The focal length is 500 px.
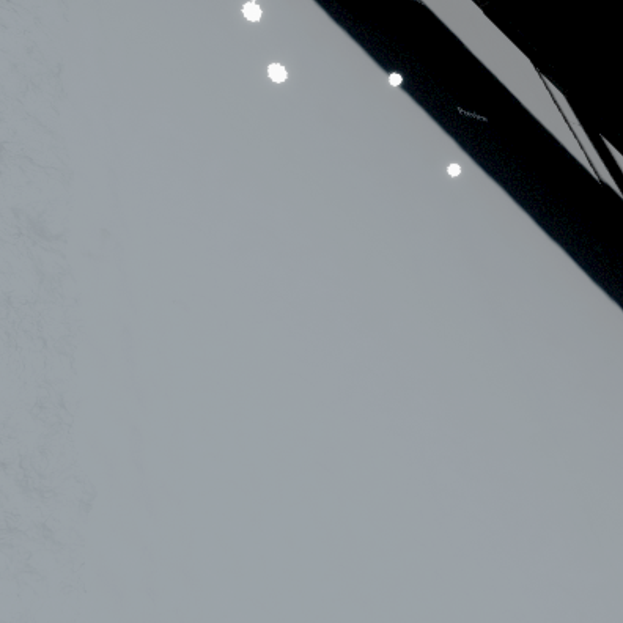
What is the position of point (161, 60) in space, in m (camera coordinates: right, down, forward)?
(-1.35, -2.29, 4.49)

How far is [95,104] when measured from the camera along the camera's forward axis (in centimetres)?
393

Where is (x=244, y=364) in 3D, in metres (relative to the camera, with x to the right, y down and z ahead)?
(-0.46, 0.36, 3.60)

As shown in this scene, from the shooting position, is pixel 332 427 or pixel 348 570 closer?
pixel 348 570

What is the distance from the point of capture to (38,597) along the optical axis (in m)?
2.50

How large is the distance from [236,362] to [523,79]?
8.33 metres

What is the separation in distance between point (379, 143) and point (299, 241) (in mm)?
2038

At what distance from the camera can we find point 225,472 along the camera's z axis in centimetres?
324

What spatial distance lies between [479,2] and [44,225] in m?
5.15

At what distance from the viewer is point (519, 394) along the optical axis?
194 inches

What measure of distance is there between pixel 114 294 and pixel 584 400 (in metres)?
4.85

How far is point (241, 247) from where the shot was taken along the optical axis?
4034 mm

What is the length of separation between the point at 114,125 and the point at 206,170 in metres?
0.78

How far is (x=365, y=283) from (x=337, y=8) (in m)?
4.36

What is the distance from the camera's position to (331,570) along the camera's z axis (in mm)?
3299

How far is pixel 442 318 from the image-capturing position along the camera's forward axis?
485cm

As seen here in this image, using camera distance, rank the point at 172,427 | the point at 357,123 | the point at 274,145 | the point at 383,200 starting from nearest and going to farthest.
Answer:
the point at 172,427 < the point at 274,145 < the point at 383,200 < the point at 357,123

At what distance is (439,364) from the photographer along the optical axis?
456 cm

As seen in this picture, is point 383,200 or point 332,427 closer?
point 332,427

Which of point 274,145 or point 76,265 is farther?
point 274,145

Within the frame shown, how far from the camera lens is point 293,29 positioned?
19.1ft

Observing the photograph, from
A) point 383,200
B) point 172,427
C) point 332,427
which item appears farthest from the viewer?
point 383,200

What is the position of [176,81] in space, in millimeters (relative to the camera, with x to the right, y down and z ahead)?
(-1205, -2092, 4465)
